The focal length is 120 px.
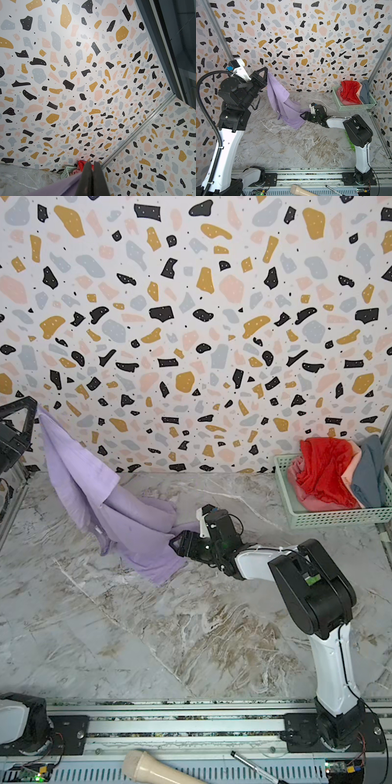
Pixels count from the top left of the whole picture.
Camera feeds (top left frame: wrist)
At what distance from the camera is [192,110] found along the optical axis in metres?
0.80

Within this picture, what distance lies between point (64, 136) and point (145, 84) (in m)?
0.58

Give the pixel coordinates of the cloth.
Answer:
[46,191]

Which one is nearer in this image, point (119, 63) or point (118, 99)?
point (119, 63)

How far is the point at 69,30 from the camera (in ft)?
1.45

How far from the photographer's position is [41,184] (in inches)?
24.80

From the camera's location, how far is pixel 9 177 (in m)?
0.54

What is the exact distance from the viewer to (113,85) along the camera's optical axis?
651mm

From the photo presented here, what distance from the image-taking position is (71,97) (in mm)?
577

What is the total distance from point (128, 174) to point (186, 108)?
59.8 centimetres

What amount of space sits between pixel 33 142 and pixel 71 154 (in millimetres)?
280

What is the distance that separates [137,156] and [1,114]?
873 mm

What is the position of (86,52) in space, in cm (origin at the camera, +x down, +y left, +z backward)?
(-18.0, 4.9, -50.7)

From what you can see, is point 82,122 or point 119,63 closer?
point 119,63

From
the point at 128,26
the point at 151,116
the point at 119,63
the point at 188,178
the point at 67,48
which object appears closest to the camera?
the point at 67,48

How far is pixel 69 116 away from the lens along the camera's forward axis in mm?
625

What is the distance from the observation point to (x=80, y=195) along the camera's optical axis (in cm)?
6.0

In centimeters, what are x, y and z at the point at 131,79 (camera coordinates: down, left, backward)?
(-9.5, -19.2, -68.3)
